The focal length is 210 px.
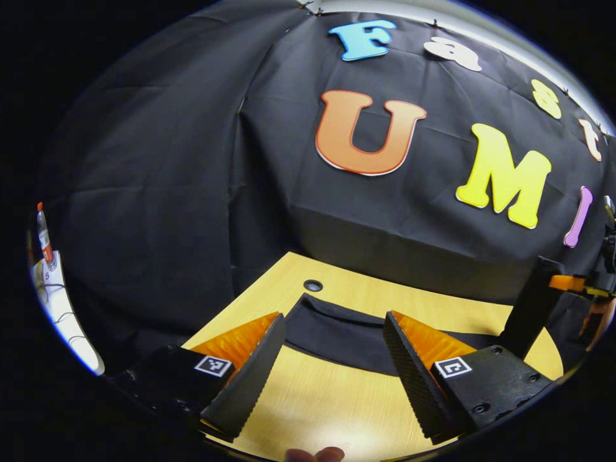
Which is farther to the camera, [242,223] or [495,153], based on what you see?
[242,223]

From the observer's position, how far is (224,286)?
2.487 feet

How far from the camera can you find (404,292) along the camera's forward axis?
556mm

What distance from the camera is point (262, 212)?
71.5 cm

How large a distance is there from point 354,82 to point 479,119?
1.335 feet

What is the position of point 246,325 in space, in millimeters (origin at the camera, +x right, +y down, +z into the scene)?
(-45, 72, 123)

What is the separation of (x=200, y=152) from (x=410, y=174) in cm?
64.2

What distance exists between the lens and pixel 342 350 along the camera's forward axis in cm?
32.2

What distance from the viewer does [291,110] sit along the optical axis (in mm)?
555

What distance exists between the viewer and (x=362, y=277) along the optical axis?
0.615 m

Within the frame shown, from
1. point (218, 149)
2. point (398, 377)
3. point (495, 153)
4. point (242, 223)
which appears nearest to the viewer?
point (398, 377)

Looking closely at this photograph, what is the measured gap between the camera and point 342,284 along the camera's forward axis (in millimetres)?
563

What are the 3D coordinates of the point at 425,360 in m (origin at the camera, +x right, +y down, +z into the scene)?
(0.053, 0.072, 0.068)

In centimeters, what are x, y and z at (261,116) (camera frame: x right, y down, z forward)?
(-17.1, -42.7, 57.2)

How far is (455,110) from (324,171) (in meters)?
0.465

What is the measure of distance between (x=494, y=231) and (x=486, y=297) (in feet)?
0.985

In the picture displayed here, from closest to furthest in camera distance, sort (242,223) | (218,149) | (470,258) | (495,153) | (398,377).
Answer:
1. (398,377)
2. (495,153)
3. (470,258)
4. (218,149)
5. (242,223)

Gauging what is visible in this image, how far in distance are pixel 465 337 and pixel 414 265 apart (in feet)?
0.986

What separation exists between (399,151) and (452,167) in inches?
6.38

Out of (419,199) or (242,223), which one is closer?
(419,199)

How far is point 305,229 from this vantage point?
2.164 feet

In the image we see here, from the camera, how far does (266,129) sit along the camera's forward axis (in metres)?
0.585

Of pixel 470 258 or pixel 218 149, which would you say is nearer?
pixel 470 258
